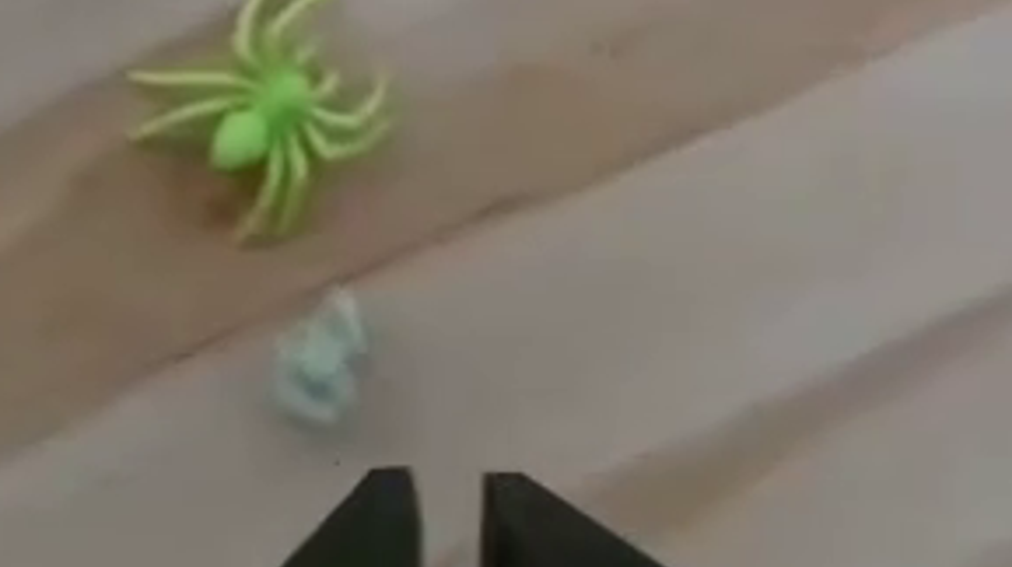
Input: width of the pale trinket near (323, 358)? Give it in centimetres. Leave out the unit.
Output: 1.3
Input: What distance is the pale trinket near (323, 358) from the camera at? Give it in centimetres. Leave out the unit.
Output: 16.0
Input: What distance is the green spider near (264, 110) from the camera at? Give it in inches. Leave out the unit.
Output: 5.8
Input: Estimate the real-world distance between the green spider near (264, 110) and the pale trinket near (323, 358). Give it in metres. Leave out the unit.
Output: 0.036
